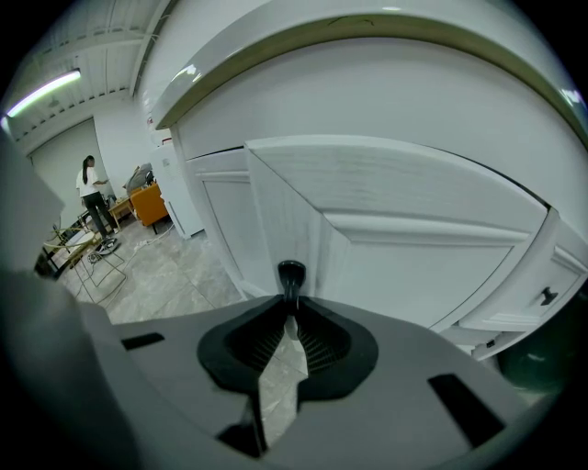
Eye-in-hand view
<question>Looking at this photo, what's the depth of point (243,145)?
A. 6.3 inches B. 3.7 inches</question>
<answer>A</answer>
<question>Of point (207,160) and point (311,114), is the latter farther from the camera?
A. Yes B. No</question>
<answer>B</answer>
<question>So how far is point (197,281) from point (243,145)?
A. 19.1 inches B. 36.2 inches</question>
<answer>B</answer>
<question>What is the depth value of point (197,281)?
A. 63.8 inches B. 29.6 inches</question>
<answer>B</answer>
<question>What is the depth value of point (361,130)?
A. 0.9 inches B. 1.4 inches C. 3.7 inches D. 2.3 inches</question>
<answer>C</answer>
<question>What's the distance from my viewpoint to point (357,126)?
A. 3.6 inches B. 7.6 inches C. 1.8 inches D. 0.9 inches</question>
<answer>A</answer>
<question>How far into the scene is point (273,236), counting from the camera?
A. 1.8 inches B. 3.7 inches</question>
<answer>B</answer>
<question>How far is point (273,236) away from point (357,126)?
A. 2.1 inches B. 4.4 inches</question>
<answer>B</answer>
